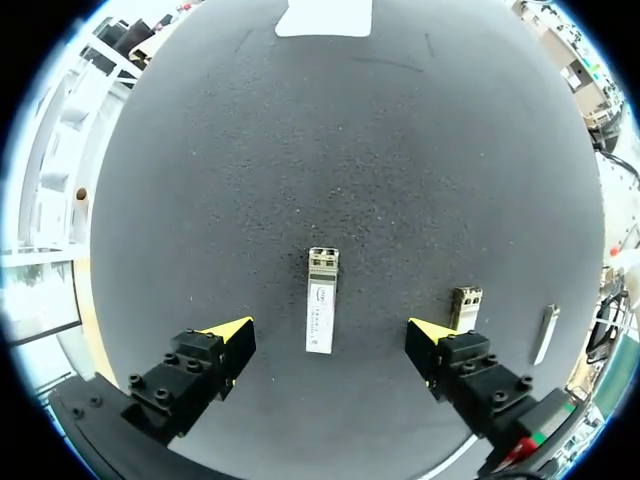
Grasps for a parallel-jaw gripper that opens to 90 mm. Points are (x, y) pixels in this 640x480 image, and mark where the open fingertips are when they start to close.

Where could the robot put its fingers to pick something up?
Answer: [[283, 289], [360, 303]]

